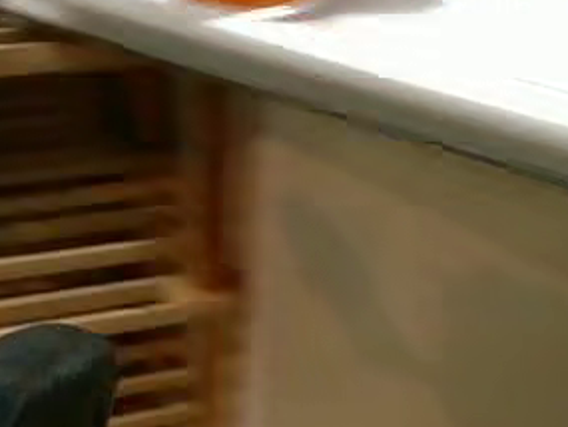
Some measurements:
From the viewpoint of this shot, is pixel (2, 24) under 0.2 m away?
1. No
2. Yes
1.

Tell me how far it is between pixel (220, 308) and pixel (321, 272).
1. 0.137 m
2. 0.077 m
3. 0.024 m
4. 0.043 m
2.

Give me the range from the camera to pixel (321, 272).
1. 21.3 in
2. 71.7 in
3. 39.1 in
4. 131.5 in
1.

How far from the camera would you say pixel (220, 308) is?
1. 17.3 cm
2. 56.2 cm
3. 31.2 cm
2.

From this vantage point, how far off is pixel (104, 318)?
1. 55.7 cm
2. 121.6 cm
1.

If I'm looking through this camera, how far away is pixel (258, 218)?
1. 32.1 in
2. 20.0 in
2.

